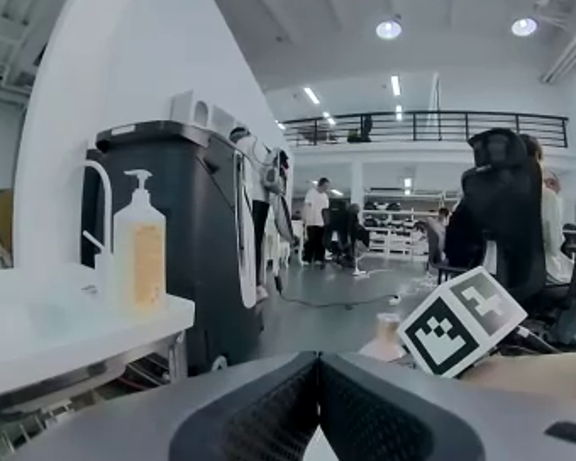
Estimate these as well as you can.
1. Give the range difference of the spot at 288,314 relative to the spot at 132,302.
4.7 feet
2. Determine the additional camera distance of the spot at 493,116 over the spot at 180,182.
11.5 feet
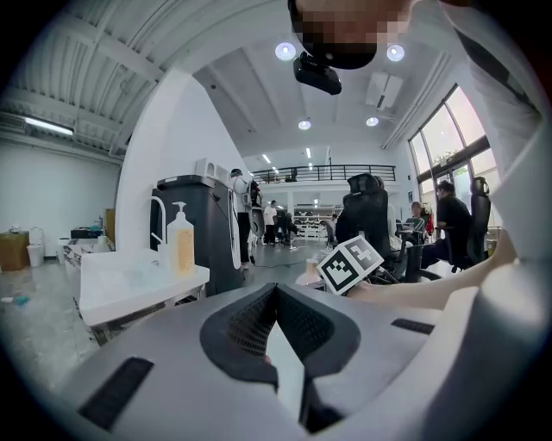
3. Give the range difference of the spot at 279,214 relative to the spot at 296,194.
-6.7 feet
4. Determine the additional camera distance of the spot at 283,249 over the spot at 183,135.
6.3 feet
